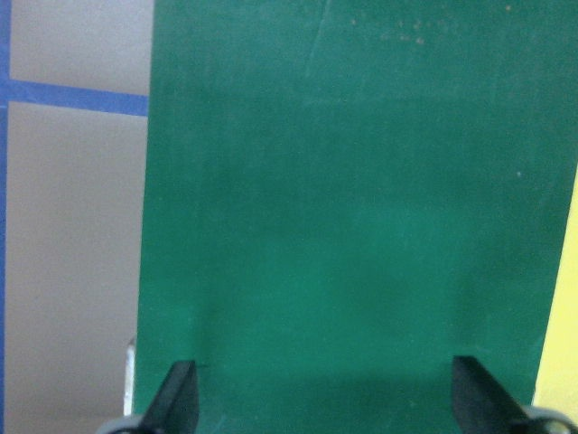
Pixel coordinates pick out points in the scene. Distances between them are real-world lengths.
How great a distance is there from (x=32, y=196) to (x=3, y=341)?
0.079m

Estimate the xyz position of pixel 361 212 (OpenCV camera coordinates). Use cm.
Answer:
(2.5, -0.2, 14.8)

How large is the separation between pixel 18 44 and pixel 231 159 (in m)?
0.139

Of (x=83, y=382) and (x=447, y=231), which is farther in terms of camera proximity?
(x=83, y=382)

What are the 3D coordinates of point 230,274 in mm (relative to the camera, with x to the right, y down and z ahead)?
(-21, 20, 149)

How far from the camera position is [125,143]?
0.682 ft

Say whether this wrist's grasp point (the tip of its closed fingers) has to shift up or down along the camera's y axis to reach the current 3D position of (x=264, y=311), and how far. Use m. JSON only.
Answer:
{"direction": "up", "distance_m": 0.024}

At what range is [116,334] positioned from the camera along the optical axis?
0.222 m

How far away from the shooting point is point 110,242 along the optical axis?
21.5 centimetres

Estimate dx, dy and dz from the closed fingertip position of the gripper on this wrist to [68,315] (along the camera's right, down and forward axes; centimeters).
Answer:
(-12.8, -0.6, 5.9)

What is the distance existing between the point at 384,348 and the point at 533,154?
8.7cm

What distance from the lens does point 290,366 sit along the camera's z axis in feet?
0.508

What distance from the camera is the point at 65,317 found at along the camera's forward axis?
0.719 feet

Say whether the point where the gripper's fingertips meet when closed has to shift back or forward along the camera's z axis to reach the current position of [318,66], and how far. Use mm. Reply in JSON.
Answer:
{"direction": "back", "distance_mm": 19}

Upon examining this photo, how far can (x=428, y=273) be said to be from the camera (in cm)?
15.2

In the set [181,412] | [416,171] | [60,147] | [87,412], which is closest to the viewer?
[181,412]

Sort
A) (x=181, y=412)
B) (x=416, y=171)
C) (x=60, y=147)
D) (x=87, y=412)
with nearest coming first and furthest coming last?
(x=181, y=412) < (x=416, y=171) < (x=60, y=147) < (x=87, y=412)

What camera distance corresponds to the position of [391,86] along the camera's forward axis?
14.3 centimetres

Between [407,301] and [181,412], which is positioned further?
[407,301]

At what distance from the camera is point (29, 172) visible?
0.683 ft

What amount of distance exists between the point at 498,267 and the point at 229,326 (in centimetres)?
10.0

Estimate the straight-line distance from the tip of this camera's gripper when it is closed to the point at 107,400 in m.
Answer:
0.136

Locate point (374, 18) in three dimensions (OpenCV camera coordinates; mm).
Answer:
(28, -66, 140)

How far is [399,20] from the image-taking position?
14.0cm

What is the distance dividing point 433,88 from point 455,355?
0.091 metres

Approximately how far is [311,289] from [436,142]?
0.223 feet

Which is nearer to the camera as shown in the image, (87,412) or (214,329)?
(214,329)
